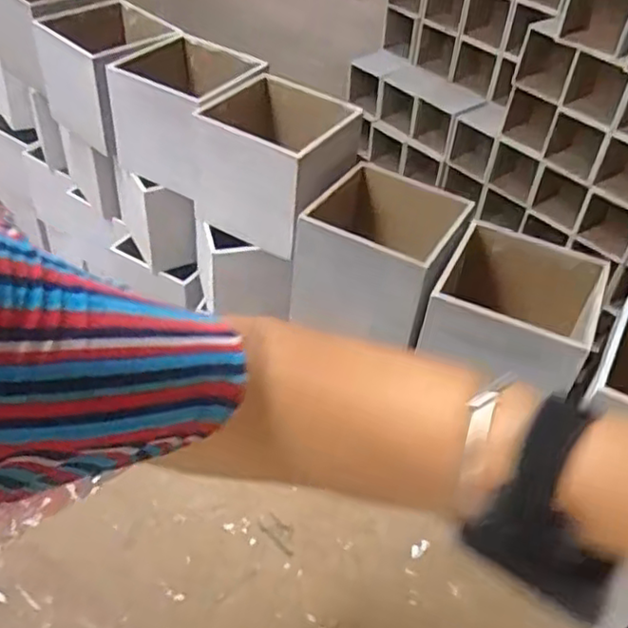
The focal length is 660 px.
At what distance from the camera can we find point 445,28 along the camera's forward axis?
1531 millimetres

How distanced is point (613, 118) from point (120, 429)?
1.18m

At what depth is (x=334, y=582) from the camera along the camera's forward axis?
0.52 metres

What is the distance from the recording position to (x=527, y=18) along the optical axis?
1323 millimetres

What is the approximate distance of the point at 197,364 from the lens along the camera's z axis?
274 millimetres

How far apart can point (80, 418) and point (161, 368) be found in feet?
0.12

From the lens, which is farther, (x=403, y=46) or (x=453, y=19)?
(x=403, y=46)

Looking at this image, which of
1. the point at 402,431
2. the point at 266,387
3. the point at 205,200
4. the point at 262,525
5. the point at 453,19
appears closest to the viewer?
the point at 402,431

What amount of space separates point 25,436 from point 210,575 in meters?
0.33

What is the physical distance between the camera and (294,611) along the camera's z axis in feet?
1.65

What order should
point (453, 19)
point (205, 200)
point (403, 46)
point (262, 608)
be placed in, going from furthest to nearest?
1. point (403, 46)
2. point (453, 19)
3. point (205, 200)
4. point (262, 608)

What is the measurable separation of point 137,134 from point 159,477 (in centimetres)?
32.9

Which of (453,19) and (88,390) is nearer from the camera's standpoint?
(88,390)

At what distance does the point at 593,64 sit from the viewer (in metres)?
1.17

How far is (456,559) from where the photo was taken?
1.781 ft

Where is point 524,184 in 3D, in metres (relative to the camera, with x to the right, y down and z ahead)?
(0.447, -0.274, 1.395)

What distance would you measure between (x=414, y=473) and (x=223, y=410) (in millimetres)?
88

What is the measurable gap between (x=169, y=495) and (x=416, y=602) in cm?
21.9

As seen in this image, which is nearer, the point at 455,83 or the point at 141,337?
the point at 141,337

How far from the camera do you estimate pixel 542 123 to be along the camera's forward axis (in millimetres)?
1329

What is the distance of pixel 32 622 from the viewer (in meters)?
0.48

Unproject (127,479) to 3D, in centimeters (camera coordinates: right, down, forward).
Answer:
(-15.9, 14.1, 56.1)

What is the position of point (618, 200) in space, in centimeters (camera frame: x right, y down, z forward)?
(57.0, -21.2, 123.3)
